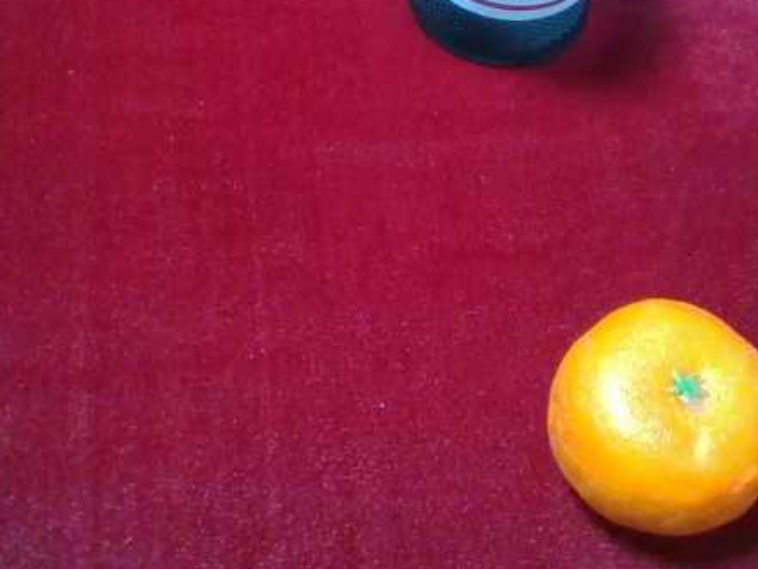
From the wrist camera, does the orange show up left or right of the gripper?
For alignment with the orange, the direction of travel is right.
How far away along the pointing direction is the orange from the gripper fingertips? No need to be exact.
Along the gripper's pointing direction, the orange lies ahead of the fingertips by 16 centimetres.
